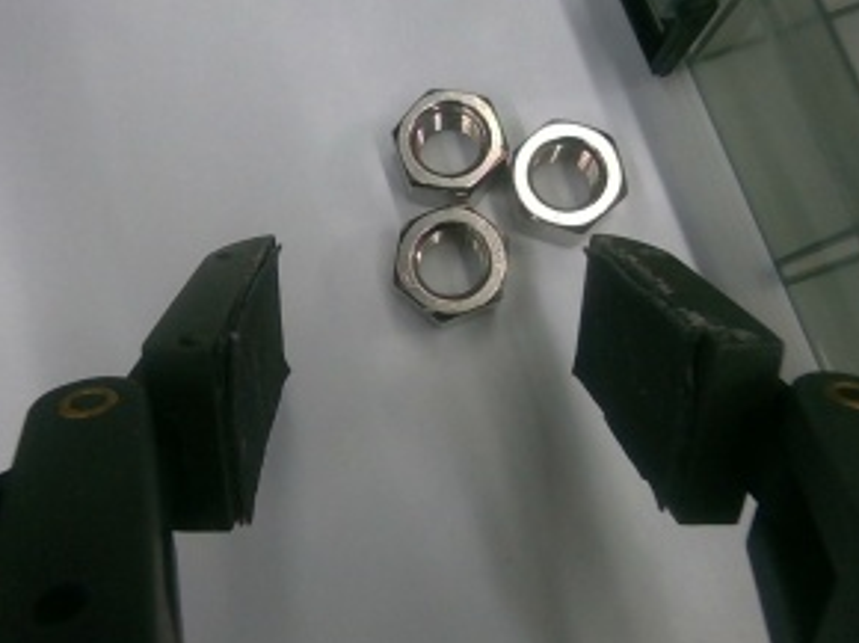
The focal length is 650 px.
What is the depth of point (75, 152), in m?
0.144
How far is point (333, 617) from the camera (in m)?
0.124
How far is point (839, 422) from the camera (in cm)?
6.5
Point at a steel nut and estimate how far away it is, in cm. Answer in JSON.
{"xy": [573, 146], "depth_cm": 12.5}
